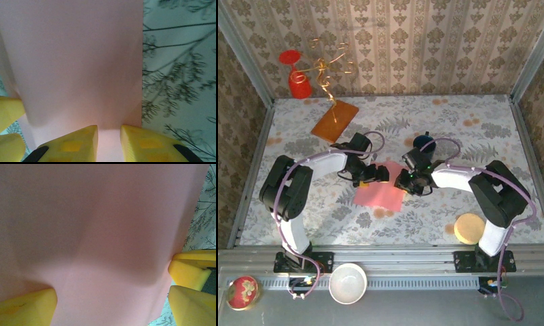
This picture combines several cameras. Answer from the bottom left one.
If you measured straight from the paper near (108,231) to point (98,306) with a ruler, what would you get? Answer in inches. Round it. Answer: Approximately 3 inches.
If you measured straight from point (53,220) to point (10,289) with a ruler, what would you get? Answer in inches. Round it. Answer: Approximately 2 inches.
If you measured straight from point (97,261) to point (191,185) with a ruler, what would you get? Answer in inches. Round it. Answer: Approximately 4 inches.
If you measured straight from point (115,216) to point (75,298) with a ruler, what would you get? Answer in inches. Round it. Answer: Approximately 3 inches.
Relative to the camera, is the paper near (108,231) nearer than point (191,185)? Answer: Yes
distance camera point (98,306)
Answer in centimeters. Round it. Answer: I'd estimate 12 centimeters.
